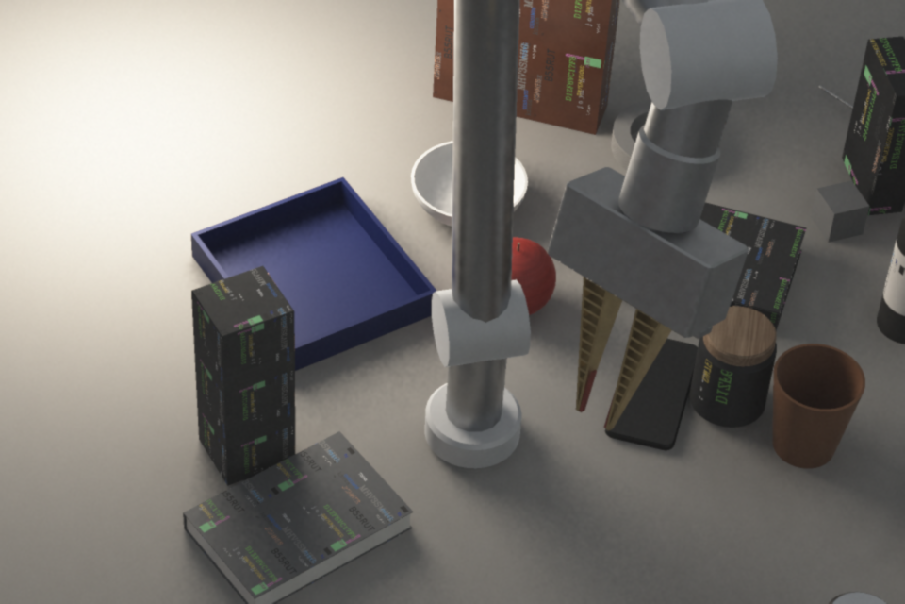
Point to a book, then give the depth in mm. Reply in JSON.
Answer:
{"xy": [297, 521], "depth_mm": 2161}

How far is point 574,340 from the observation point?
2375 millimetres

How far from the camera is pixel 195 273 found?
241.8 centimetres

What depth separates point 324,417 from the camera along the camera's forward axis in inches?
90.00

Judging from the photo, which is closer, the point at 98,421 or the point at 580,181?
the point at 580,181

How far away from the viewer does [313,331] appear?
2363mm

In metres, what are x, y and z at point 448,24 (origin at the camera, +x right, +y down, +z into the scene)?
(-0.005, -0.307, 2.550)

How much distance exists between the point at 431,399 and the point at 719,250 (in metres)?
0.64

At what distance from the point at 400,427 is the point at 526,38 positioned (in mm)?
501

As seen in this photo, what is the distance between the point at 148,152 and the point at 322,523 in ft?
1.89

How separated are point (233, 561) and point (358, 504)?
13.4cm

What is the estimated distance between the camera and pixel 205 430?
2224 millimetres

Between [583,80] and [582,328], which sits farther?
[583,80]

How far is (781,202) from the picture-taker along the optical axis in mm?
2535

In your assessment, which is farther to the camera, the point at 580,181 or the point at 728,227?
the point at 728,227

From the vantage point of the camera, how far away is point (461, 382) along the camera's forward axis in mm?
2191

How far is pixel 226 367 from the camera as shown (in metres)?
2.10

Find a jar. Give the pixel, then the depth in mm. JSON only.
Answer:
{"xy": [734, 369], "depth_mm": 2236}

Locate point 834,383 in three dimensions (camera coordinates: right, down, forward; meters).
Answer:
(0.375, 0.080, 2.264)
